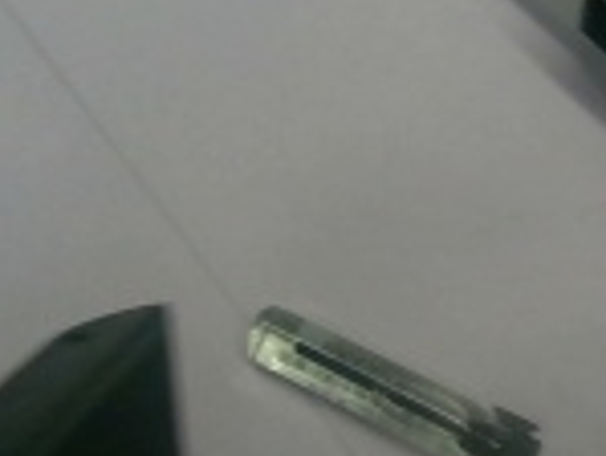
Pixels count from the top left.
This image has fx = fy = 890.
**Question:** point (534,319) further from lens than point (445,10)
Reply YES or NO.
**Answer:** NO.

**Question:** point (453,242) further from lens than point (213,95)
Reply YES or NO.
**Answer:** NO.

**Question:** point (201,364) further from lens than point (498,429)
Reply YES or NO.
**Answer:** YES.

